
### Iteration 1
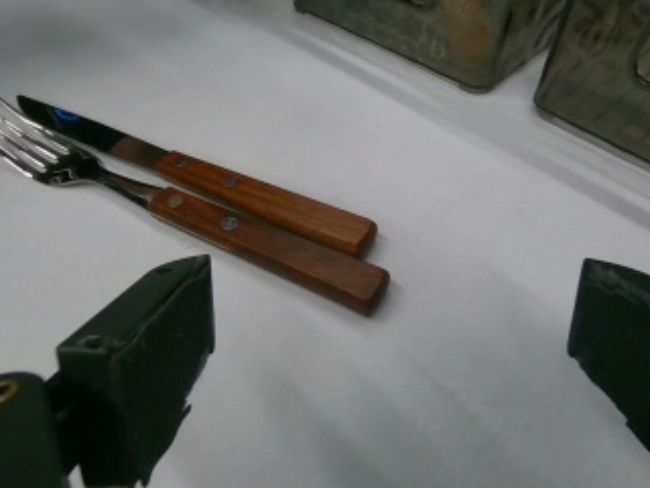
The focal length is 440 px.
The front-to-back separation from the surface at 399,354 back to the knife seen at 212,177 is 0.041 metres.

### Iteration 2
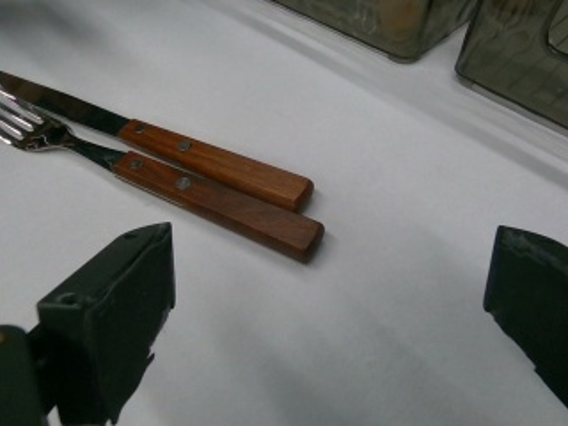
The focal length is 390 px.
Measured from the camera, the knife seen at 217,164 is 0.165 metres away.
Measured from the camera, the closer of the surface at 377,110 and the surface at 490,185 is the surface at 490,185.
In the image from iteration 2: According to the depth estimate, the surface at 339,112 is 0.193 metres from the camera.
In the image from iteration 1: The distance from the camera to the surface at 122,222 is 0.181 metres.
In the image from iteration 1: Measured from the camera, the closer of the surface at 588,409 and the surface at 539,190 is the surface at 588,409.
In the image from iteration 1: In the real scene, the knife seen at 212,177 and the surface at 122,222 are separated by 0.040 metres, point to point.
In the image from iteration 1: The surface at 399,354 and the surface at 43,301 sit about 0.126 metres from each other.
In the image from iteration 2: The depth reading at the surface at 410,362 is 0.122 metres.
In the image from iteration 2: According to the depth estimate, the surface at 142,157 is 0.170 metres from the camera.
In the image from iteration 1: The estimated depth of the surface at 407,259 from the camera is 0.159 metres.
